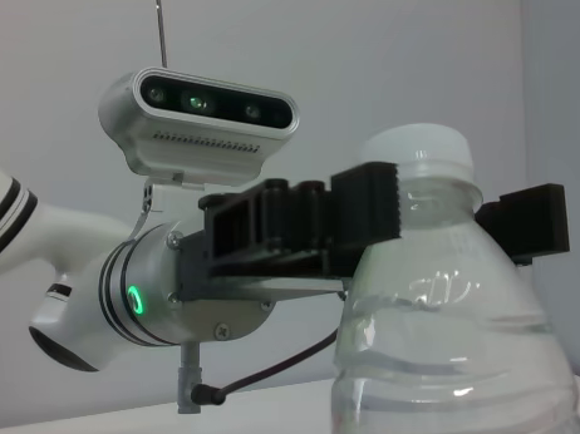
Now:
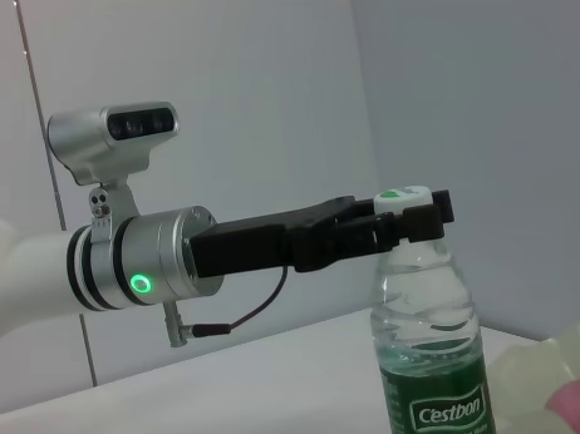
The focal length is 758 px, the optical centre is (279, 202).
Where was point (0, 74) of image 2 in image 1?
[135, 67]
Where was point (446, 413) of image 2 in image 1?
out of view
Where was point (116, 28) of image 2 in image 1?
[258, 27]
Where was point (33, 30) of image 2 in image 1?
[173, 24]
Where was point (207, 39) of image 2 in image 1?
[354, 45]
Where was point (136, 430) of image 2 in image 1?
out of view
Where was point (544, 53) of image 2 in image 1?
out of view
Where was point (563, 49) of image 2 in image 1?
out of view
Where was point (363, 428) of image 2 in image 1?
out of view
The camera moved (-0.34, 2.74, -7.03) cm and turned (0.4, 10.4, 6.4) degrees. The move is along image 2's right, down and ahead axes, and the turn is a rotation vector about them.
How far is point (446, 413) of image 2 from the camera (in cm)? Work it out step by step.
Same point in image 1: out of view, so can't triangulate
Estimated depth ≈ 42.3 cm
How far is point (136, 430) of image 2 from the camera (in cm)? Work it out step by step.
Same point in image 1: out of view, so can't triangulate
Estimated depth ≈ 67.3 cm
